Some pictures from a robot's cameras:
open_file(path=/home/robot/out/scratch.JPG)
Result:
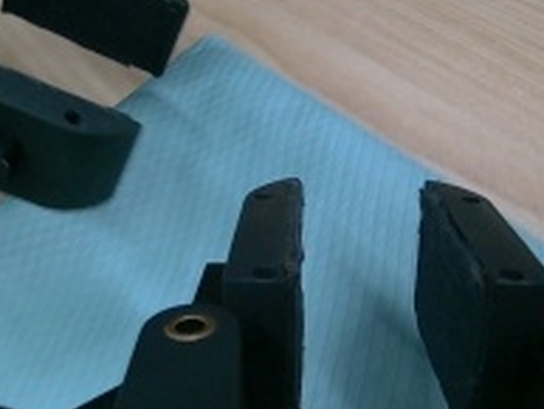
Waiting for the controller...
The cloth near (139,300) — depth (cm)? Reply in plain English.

I'd say 14.5 centimetres.

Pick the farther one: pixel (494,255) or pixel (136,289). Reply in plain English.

The more distant is pixel (136,289).

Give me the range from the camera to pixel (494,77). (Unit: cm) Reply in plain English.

Roughly 16.6 centimetres from the viewpoint.

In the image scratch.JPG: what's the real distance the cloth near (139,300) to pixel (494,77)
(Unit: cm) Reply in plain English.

Estimated: 11.1 centimetres.

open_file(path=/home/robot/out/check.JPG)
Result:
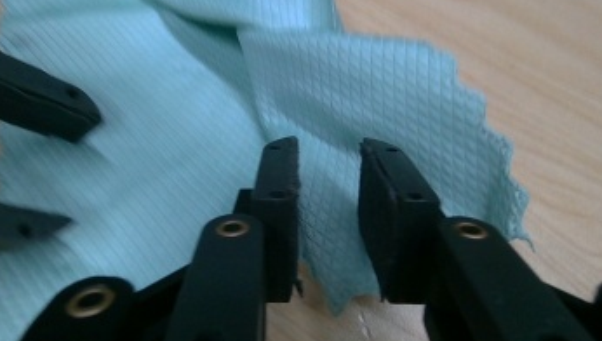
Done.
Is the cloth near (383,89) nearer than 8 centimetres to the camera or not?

No

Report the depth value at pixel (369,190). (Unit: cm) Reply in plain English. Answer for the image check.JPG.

Approximately 8.9 centimetres.

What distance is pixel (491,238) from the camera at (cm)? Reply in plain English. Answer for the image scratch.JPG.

About 7.7 centimetres.

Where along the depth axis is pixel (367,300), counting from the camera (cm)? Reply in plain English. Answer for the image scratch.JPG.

13.0 centimetres.

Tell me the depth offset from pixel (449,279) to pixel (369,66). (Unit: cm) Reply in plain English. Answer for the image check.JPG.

I'd say 5.7 centimetres.

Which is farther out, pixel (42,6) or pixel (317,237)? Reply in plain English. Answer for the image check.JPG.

Pixel (42,6), by depth.

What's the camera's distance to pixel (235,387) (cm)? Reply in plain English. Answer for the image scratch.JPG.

About 6.1 centimetres from the camera.

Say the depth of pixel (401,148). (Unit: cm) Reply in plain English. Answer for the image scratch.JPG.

Its depth is about 15.8 centimetres.

